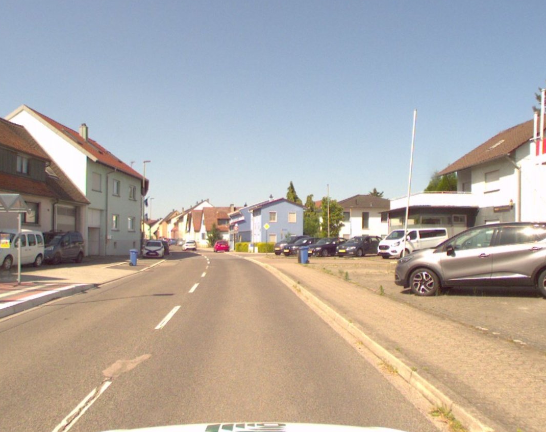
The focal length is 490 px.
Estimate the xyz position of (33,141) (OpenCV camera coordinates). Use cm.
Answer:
(-1702, -512, 3398)

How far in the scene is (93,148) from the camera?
131ft

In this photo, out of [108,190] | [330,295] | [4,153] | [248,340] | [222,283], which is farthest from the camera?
[108,190]

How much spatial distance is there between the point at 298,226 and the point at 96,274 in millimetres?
43481

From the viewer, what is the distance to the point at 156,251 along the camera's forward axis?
130 ft

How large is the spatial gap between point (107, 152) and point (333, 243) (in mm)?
22685

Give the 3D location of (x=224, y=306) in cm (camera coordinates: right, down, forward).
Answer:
(-115, 205, 1116)

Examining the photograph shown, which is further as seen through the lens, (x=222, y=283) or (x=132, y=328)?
(x=222, y=283)

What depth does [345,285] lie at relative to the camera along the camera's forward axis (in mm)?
14407

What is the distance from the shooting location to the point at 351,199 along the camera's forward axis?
67471mm

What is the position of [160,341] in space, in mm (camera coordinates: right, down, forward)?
(-1705, 1857, 7239)

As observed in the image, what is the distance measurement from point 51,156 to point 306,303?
95.1ft

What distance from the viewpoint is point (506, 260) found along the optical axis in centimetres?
1057

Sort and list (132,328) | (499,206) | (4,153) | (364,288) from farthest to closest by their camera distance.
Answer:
(499,206)
(4,153)
(364,288)
(132,328)

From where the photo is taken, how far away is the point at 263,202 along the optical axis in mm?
73063

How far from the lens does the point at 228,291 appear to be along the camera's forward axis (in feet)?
47.0

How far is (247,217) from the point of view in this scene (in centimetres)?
7251

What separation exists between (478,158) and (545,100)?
81.2ft

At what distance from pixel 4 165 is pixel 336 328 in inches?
925

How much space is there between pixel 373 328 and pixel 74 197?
29.2 meters

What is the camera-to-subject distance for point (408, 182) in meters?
23.1

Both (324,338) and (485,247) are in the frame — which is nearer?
(324,338)

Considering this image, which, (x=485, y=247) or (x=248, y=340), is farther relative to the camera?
(x=485, y=247)
